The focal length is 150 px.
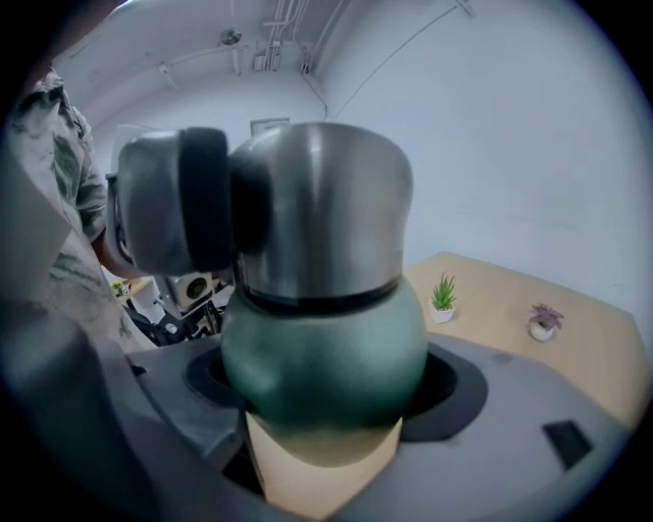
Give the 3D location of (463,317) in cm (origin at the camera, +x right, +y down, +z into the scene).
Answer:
(37.8, 16.9, 32.9)

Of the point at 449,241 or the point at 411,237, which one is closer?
the point at 449,241

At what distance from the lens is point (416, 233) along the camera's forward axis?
39.30 inches

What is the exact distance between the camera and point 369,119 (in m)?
1.032

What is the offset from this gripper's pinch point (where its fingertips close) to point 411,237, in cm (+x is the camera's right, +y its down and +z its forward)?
(62.6, -19.9, 94.3)

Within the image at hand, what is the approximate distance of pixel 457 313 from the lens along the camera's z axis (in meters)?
0.349

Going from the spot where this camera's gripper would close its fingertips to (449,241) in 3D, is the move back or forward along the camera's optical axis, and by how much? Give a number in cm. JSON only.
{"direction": "forward", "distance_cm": 66.7}

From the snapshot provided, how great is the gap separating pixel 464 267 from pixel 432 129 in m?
0.790

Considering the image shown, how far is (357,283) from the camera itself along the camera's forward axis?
0.215 feet

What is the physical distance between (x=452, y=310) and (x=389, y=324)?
0.401 metres

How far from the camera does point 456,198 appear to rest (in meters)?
0.667

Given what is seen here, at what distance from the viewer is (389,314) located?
0.067 meters

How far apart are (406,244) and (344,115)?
1485mm

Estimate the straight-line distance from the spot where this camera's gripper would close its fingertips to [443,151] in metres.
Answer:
1.057

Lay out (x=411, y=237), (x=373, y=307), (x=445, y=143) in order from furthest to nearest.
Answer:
(x=411, y=237), (x=445, y=143), (x=373, y=307)

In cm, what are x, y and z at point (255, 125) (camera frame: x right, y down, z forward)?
(-85.3, -155.0, 139.2)

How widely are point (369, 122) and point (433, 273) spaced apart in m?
1.310

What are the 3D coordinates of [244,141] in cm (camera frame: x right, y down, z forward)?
(-96.4, -134.0, 140.3)

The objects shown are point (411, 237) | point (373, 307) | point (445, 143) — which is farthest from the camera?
point (411, 237)

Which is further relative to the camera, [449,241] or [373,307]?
[449,241]

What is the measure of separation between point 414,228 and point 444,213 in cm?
25.5

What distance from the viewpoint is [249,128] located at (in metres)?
1.377

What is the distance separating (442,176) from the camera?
70.4 cm

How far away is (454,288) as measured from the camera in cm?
45.8

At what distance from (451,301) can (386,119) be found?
1.287 meters
